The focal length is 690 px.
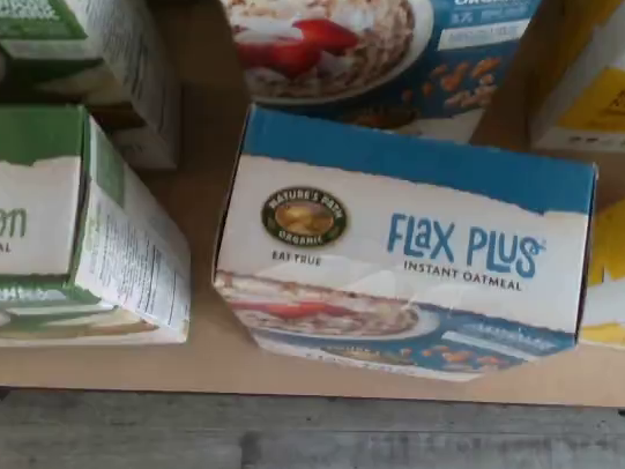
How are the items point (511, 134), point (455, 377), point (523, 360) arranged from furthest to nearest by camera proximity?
point (511, 134) > point (455, 377) > point (523, 360)

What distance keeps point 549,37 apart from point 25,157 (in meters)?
0.362

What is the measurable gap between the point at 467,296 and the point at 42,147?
6.05 inches

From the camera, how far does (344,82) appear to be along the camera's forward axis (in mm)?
325

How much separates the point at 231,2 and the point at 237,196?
7.6 cm

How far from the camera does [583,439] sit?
19.09 inches

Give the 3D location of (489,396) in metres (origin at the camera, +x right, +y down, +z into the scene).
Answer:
(0.109, 0.100, 0.423)

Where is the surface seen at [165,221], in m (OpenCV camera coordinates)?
(-0.077, -0.007, 0.369)

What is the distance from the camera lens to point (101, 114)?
1.179 ft

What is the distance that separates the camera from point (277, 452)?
489mm

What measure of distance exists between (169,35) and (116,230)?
239 mm

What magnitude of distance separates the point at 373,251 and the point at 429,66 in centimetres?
12.5

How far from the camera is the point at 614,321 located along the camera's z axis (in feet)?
1.012

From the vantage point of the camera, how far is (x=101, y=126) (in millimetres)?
372

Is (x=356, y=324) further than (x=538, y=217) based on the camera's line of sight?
Yes

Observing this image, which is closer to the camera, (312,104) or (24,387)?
(312,104)

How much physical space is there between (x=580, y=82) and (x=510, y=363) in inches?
6.44

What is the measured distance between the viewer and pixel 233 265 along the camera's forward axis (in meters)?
0.233

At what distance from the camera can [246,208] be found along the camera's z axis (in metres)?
0.238

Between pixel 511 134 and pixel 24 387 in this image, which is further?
pixel 511 134

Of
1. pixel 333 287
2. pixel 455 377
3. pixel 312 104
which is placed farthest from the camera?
pixel 455 377

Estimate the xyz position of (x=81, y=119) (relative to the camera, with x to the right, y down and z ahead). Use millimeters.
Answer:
(-80, -40, 248)

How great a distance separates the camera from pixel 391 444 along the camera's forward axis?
0.488 meters
